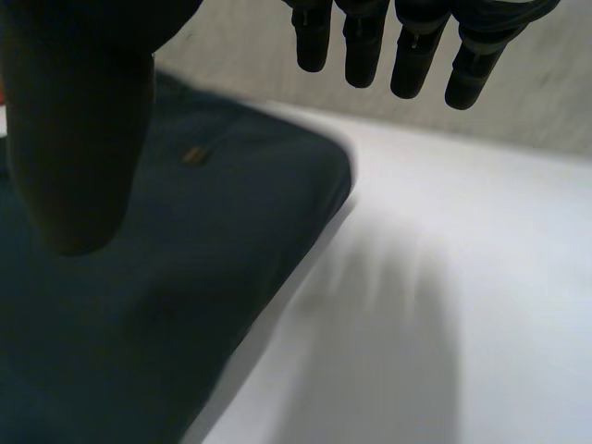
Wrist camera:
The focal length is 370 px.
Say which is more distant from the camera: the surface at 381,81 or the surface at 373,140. surface at 381,81
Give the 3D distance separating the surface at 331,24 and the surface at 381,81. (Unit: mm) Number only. 127
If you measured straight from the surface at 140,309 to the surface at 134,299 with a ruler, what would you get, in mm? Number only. 6
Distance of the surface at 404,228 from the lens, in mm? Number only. 295
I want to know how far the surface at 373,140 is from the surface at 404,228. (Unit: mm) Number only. 259
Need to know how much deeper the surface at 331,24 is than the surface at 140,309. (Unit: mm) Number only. 449
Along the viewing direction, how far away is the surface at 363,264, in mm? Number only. 247
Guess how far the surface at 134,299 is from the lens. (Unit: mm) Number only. 160
